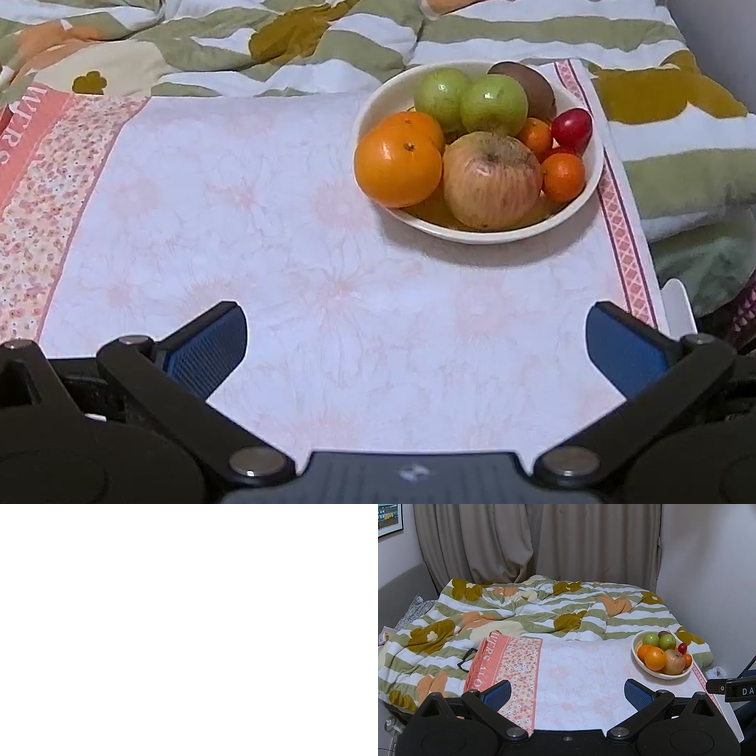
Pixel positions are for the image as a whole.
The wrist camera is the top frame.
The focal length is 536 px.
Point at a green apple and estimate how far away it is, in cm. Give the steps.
Position in the image: (496, 104)
Opposite edges: (459, 101), (528, 107)
Apparent span = √((528 − 459)² + (107 − 101)²) = 69 px
Actual span ≈ 5.3 cm
Depth = focal length × actual span ÷ apparent span = 536 × 5.3 ÷ 69 = 41.2 cm
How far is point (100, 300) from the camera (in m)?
0.363
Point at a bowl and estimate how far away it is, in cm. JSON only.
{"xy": [594, 178], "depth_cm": 38.6}
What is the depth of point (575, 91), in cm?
50.0
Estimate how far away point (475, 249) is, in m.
0.390
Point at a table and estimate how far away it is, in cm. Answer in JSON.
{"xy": [277, 214], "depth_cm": 41.6}
